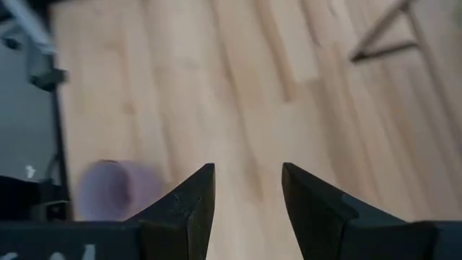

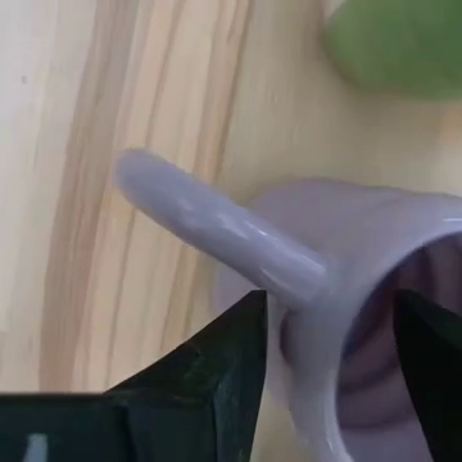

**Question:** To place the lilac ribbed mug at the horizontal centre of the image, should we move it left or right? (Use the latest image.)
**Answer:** left

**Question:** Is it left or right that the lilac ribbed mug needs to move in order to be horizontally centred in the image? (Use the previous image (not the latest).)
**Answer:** right

